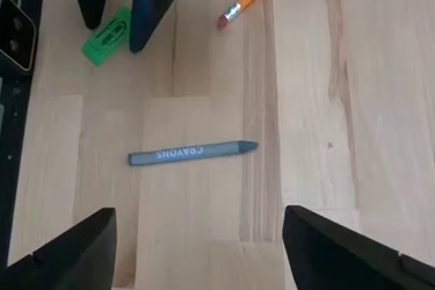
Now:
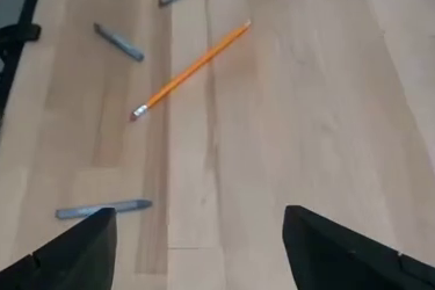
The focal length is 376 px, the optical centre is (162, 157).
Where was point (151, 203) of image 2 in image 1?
[256, 146]
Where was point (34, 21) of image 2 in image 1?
out of view
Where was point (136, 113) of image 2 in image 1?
[227, 16]
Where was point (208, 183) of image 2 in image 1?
[334, 119]
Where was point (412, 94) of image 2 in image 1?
out of view
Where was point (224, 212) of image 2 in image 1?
[359, 161]
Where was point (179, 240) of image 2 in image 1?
[297, 198]
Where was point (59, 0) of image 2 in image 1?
out of view
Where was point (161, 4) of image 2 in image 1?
out of view
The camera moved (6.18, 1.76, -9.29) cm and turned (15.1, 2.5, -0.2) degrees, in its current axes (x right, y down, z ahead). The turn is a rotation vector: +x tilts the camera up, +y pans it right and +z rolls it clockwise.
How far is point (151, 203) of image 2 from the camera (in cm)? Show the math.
In image 1: (256, 146)
Lens distortion: small
With the camera's turn undone = (256, 146) rotated by (-15.1, -2.5, 0.2) degrees = (241, 247)
Disparity in x = 241 − 151 = 90 px
Pixels from centre = 241 − 162 = 79 px
Depth = (focal length × move right − pixels from centre × move ahead) / disparity = (376 × 6.18 − 79 × (-9.29)) / 90 = (2323.68 − (-733.91)) / 90 = 3057.59 / 90 = 34.0 cm
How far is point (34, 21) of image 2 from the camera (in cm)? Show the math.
In image 1: out of view, so can't triangulate
Estimated depth ≈ 48.6 cm
